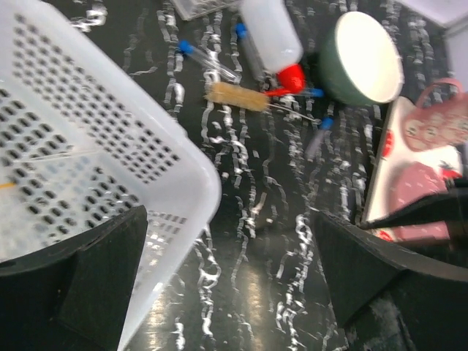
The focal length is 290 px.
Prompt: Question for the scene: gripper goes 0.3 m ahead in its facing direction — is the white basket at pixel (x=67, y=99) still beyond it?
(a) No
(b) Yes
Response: (a) No

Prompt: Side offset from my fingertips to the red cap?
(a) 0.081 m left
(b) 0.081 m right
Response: (b) 0.081 m right

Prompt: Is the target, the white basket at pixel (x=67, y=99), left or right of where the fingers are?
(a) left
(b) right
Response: (a) left

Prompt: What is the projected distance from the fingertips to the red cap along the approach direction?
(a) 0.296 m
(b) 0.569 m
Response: (a) 0.296 m

